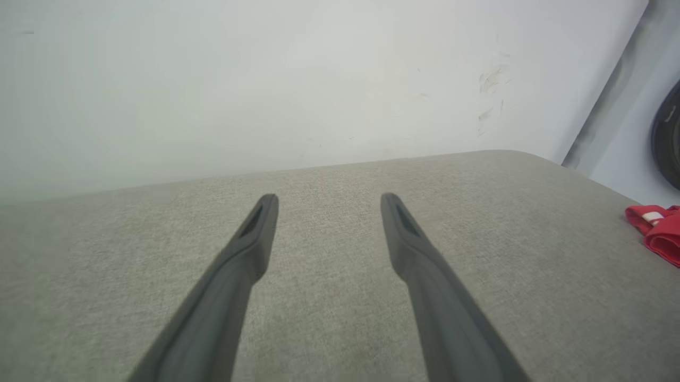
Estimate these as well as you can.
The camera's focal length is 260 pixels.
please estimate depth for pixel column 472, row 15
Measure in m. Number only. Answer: 0.521
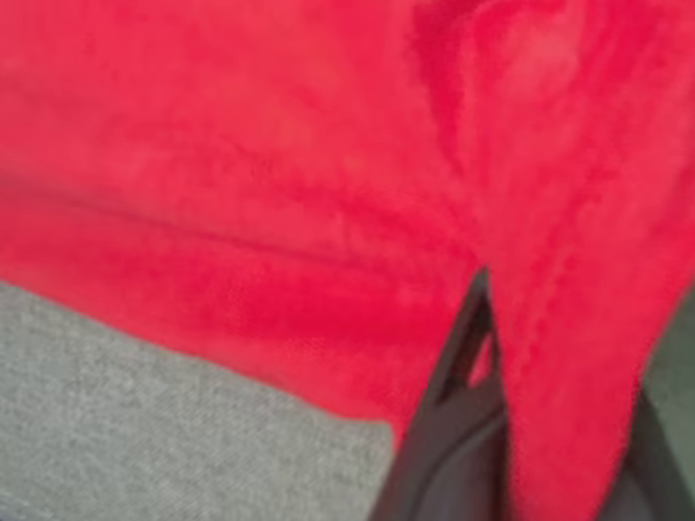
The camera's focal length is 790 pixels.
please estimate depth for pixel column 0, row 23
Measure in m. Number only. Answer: 0.166
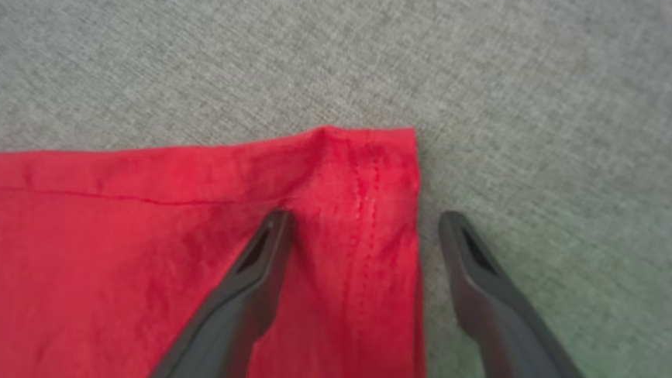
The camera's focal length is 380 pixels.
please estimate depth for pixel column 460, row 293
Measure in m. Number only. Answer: 0.082
